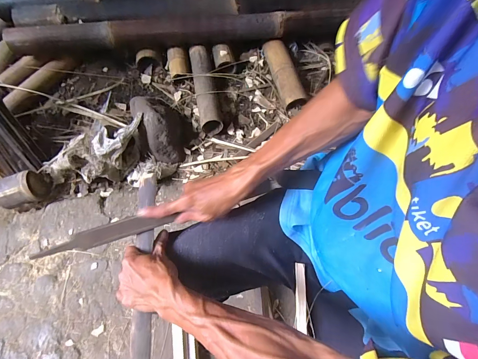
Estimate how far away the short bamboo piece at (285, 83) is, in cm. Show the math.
Endpoints: (268, 41), (297, 112)
Physical span ≈ 24.2 cm
Apparent span = √((297 - 268)² + (112 - 41)²) = 77 px
Focal length ≈ 270 px
Depth = focal length × physical span / apparent span = 270 × 24.2 / 77 = 84.9 cm
